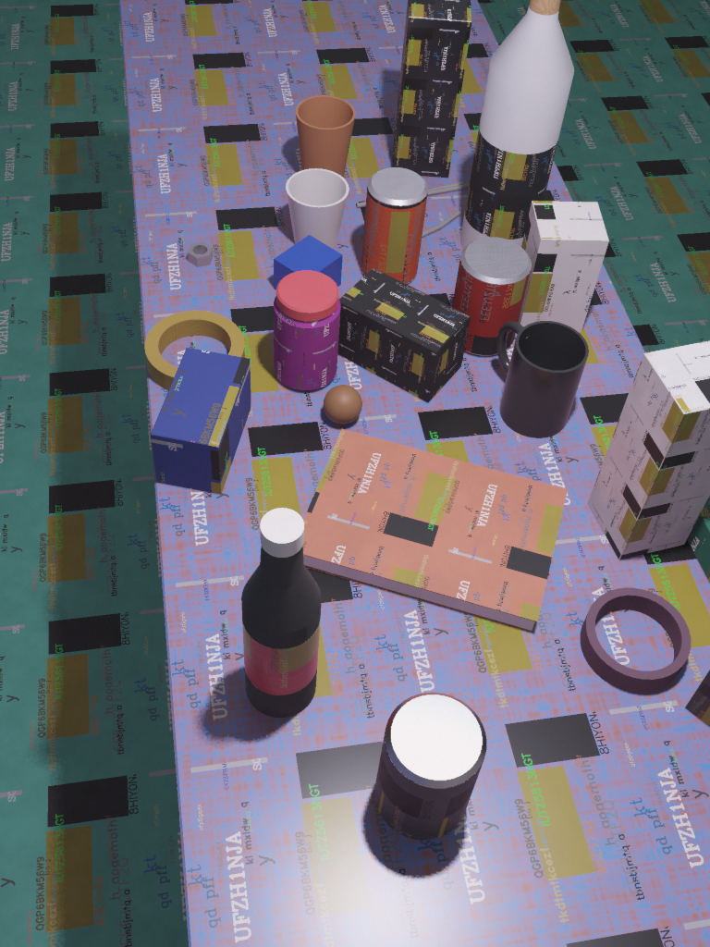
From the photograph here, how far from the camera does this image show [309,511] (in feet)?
3.286

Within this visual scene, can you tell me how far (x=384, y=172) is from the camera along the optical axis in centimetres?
116.9

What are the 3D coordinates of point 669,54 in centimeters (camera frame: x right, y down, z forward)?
(95.7, -127.4, 325.5)

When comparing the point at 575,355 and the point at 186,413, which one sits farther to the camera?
the point at 575,355

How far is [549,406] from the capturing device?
1.065 metres

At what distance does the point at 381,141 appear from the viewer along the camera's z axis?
55.66 inches

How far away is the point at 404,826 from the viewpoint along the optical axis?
2.679ft

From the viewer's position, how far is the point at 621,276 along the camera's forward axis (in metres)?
2.592

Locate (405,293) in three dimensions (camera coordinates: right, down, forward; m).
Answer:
(0.053, -0.188, 1.117)

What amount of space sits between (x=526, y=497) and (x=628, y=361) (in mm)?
253

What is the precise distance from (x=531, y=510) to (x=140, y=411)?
1.369 m

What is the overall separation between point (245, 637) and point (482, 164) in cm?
63.3

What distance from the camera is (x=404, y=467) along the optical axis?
3.419ft

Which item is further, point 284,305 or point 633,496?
point 284,305

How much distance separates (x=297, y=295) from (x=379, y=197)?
0.574ft

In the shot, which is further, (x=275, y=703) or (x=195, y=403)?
(x=195, y=403)

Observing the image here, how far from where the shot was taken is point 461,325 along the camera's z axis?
1.093 meters
